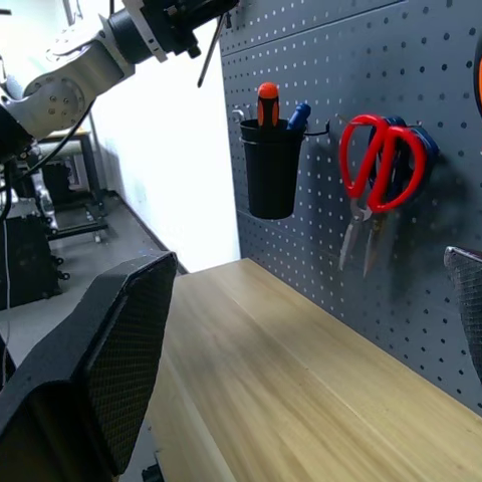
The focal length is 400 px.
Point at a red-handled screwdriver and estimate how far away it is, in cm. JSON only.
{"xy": [267, 90], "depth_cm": 41.1}
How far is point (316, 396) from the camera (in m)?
0.435
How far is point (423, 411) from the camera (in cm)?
40.3
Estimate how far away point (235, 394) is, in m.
0.449
